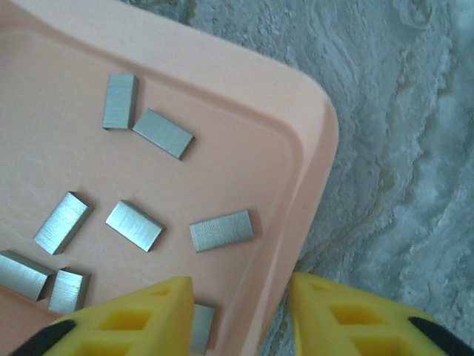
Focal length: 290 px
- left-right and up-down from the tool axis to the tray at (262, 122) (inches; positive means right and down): 0.4, -1.5
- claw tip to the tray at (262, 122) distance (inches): 2.9
